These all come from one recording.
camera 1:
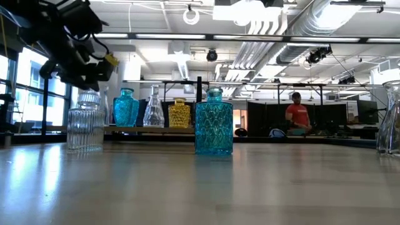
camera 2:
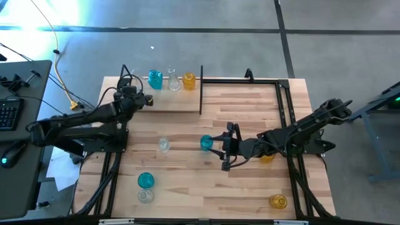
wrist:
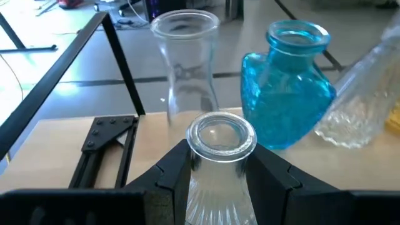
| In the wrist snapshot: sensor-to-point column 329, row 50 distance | 2.14 m |
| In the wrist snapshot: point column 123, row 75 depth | 0.23 m |
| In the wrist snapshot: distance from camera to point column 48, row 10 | 3.20 m |
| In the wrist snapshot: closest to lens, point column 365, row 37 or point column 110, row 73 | Point column 110, row 73 |
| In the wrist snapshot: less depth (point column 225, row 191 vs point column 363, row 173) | Point column 225, row 191 |
